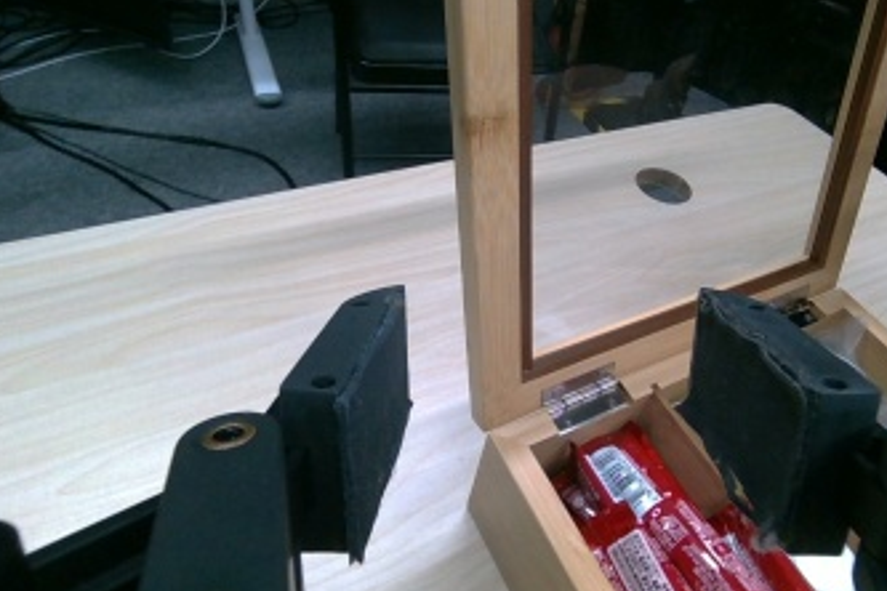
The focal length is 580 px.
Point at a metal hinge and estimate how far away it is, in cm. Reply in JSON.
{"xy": [584, 397], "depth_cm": 24.9}
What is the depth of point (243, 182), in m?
1.352
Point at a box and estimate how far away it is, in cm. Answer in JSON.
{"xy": [717, 163], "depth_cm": 25.2}
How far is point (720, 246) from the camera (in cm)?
27.7
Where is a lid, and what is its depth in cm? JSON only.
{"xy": [696, 94], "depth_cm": 22.7}
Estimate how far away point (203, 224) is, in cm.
38.3
